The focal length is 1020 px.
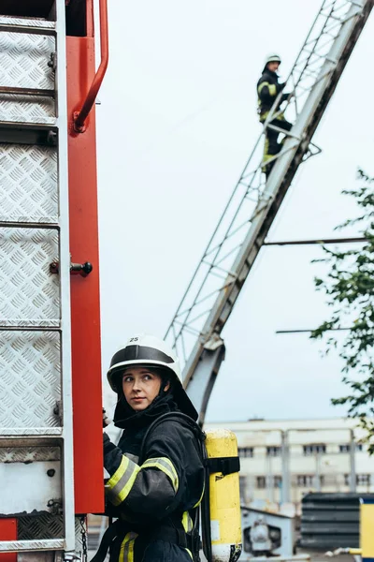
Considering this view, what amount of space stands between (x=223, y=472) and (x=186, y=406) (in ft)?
1.10

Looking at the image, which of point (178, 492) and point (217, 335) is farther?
point (217, 335)

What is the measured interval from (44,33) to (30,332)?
997mm

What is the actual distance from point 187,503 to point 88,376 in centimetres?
98

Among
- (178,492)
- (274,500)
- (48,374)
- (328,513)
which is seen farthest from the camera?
(274,500)

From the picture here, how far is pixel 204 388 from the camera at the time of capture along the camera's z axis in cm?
1319

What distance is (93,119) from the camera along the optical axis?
354 cm

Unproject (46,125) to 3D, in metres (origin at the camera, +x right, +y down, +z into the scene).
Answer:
(-0.45, -0.50, 3.27)

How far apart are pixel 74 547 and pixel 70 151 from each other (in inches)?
52.0

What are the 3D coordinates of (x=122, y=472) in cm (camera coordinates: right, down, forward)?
(-23, 68, 366)

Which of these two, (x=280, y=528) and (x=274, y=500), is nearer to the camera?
(x=280, y=528)

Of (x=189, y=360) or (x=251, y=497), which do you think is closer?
(x=189, y=360)

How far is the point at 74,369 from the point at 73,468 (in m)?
0.34

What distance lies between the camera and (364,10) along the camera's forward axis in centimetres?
1351

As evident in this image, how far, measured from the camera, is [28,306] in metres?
3.18

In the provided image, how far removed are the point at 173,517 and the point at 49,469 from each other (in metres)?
1.08

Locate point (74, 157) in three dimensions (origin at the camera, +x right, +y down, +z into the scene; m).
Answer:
(-0.39, -0.42, 3.51)

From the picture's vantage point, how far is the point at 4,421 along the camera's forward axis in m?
3.09

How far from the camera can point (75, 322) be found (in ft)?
11.1

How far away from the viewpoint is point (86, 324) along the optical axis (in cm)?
340

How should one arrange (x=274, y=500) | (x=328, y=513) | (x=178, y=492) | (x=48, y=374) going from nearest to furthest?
(x=48, y=374)
(x=178, y=492)
(x=328, y=513)
(x=274, y=500)

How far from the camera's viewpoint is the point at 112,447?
3.66 meters

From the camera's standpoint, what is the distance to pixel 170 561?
393 centimetres
